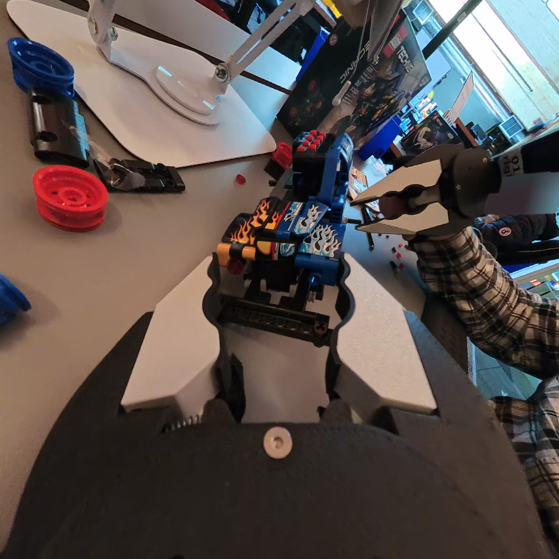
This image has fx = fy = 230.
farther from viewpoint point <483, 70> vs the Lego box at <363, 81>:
point <483, 70>
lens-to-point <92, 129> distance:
17.5 cm
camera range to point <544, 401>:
31.2 cm
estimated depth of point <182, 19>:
35.0 cm
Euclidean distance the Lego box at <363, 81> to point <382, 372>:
42.1 cm
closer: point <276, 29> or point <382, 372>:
point <382, 372>
